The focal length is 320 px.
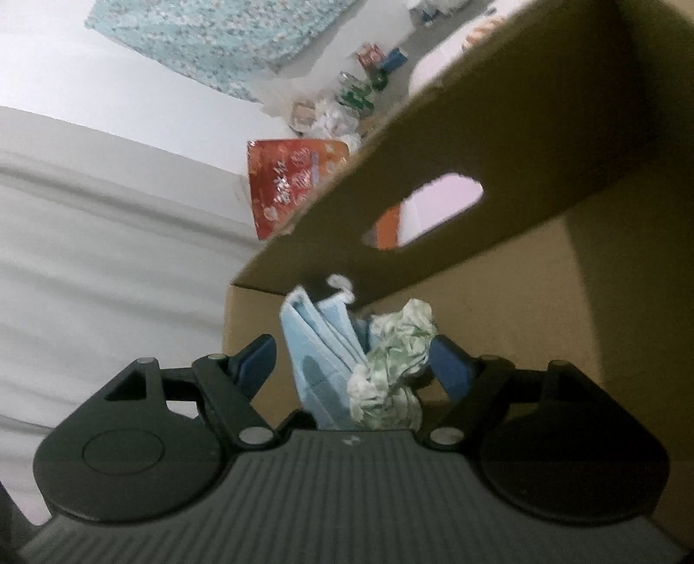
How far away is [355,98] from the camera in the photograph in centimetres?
144.5

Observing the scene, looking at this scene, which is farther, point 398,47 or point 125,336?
point 398,47

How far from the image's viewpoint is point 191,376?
0.08m

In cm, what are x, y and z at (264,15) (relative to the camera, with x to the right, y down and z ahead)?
(-40.7, -117.1, 115.2)

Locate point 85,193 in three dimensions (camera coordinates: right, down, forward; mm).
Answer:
(-1088, -287, 972)

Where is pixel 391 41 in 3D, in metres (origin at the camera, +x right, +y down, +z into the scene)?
(0.210, -1.131, 1.361)

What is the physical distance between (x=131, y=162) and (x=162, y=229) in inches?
12.83

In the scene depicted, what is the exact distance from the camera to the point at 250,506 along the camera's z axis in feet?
0.12

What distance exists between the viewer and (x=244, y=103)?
147.1 centimetres

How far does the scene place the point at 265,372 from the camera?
116 mm

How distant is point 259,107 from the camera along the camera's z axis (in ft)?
5.04

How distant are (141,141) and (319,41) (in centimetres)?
96.5

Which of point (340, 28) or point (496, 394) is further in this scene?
point (340, 28)

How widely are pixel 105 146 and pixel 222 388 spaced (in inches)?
55.54

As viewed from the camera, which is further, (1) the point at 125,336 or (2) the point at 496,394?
(1) the point at 125,336

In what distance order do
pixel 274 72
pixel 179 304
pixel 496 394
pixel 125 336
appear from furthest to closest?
pixel 274 72 > pixel 179 304 > pixel 125 336 > pixel 496 394

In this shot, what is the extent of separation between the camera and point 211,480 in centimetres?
4.1

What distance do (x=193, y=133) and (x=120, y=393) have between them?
1.38 meters

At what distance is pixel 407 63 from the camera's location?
4.094 ft

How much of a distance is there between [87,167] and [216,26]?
888 millimetres

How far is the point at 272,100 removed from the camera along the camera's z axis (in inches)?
61.65

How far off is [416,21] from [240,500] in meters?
1.73

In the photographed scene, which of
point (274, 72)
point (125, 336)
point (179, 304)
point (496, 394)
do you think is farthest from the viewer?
point (274, 72)
